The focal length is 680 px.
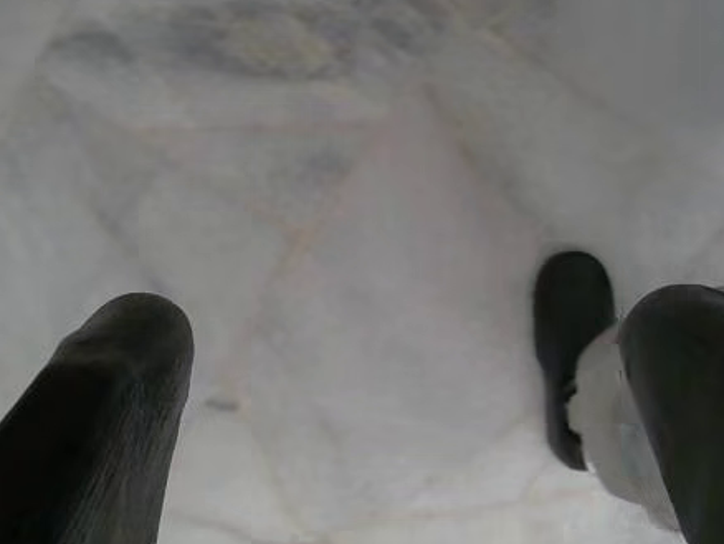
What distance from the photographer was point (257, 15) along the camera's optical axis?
585 millimetres

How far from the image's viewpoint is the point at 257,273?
1.956 ft

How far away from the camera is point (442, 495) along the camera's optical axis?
59.6 centimetres

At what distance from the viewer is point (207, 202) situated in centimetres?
59.8

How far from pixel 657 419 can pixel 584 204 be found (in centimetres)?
50.4

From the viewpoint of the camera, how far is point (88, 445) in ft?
0.22

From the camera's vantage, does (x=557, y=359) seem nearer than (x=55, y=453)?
No

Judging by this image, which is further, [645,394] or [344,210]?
[344,210]

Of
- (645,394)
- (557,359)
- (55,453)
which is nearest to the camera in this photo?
(55,453)

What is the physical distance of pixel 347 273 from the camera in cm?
58.9

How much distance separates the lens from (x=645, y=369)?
98 mm

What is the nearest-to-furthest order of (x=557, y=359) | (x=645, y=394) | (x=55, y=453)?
(x=55, y=453) < (x=645, y=394) < (x=557, y=359)

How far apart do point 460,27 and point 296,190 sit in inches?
7.70

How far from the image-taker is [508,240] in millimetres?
578

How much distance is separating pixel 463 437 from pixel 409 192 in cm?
22.1

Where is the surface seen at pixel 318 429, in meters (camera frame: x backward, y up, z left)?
(-0.602, -0.142, 0.040)

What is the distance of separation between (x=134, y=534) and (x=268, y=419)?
0.54 metres

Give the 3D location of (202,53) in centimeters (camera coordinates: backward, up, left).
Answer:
(-59.1, 19.1, 14.0)

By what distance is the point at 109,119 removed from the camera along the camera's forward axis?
60.3cm

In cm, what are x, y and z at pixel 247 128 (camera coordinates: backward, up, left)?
(-59.0, 12.5, 10.1)

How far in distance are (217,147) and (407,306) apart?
21.8 centimetres

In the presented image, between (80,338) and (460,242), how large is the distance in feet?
1.68
